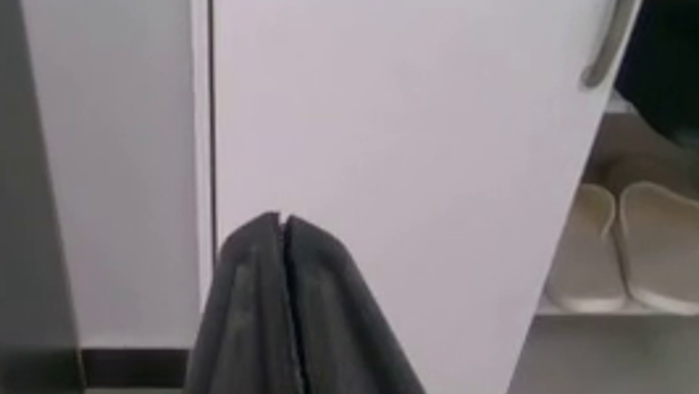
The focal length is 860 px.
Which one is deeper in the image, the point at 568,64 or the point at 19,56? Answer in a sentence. Ranking the point at 19,56 and the point at 568,64 by depth, the farther comes out as the point at 19,56.
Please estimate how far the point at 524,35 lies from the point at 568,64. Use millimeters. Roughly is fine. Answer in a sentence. Measured in 3D, the distance from the point at 524,35 to the point at 568,64 is 40 mm.
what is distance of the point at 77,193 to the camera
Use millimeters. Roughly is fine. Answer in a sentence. The distance from the camera to the point at 77,193 is 1004 mm.
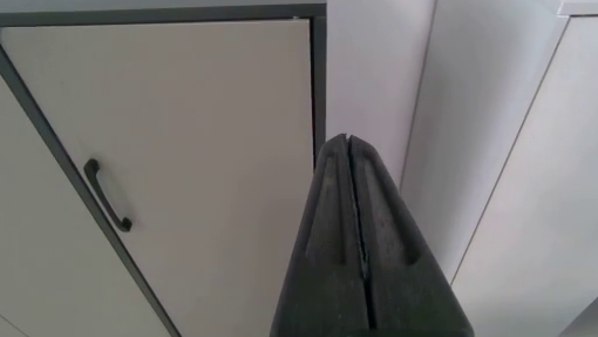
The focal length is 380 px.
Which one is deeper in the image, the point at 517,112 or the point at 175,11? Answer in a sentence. Ranking the point at 175,11 and the point at 517,112 by depth, the farther comes out as the point at 517,112.
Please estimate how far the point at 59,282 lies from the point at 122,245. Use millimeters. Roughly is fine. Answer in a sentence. Measured in 3D, the distance from the point at 59,282 to the point at 122,245 is 170 mm.
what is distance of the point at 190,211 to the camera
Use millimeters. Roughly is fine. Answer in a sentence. The distance from the camera to the point at 190,211 is 469 mm.
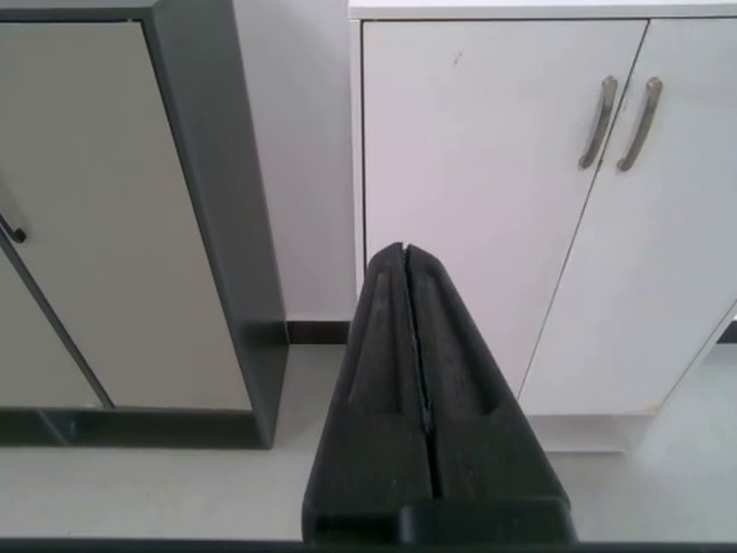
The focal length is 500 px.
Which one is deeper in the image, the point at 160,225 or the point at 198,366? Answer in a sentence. Ranking the point at 198,366 and the point at 160,225 by depth, the farther comes out as the point at 198,366.
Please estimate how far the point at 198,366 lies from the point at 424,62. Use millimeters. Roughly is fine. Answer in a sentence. Measured in 3D, the distance from the point at 198,366 to the point at 424,62 is 603 mm.
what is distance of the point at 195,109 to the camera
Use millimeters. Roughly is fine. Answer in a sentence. The distance from the camera to the point at 195,109 is 590 mm.
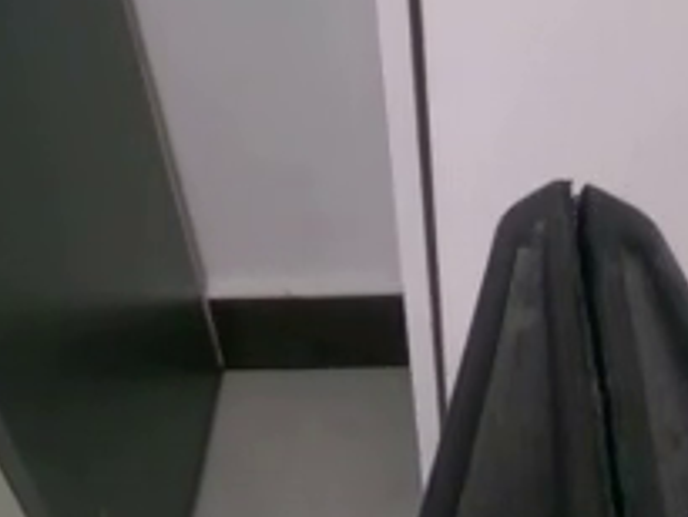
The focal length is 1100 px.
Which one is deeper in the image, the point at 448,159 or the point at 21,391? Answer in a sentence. Ranking the point at 21,391 and the point at 448,159 by depth, the farther comes out as the point at 21,391.
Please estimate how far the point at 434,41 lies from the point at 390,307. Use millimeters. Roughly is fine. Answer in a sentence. Measured in 3D, the distance from the point at 434,41 to the point at 390,307 is 525 mm.
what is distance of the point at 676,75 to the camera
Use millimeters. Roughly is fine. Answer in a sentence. The distance from the camera to the point at 676,75 is 365 mm.
